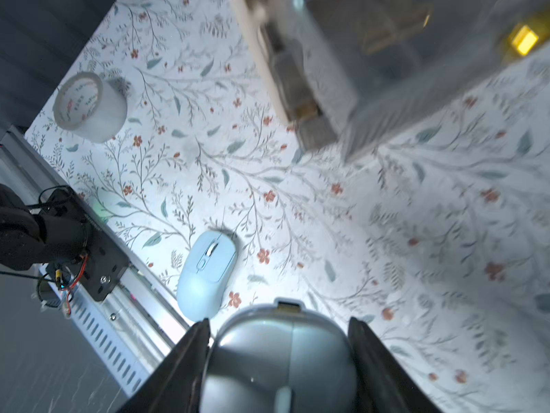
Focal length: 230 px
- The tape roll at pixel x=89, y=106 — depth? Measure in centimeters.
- ~39.0 centimeters
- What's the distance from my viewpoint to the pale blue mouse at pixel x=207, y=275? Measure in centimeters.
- ~27.9 centimeters
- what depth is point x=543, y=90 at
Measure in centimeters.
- ~24.7 centimeters
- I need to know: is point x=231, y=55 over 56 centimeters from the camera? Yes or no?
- no
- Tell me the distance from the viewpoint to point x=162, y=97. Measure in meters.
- ~0.383 meters
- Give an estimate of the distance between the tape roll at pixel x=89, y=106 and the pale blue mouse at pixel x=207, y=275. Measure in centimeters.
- ~34.2 centimeters
